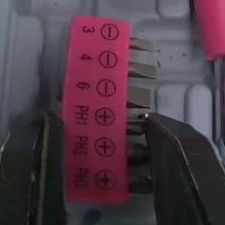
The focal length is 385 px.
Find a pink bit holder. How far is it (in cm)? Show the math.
Pixel: (99, 66)
Edge pixels: (95, 17), (95, 203)
Size in the image = 203 - 17 = 186 px
True size: about 4.8 cm
Depth = focal length * true size / size in the image = 385 * 4.8 / 186 = 9.9 cm
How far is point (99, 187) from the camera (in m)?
0.09
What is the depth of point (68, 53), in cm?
9.9
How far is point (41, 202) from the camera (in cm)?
6.4
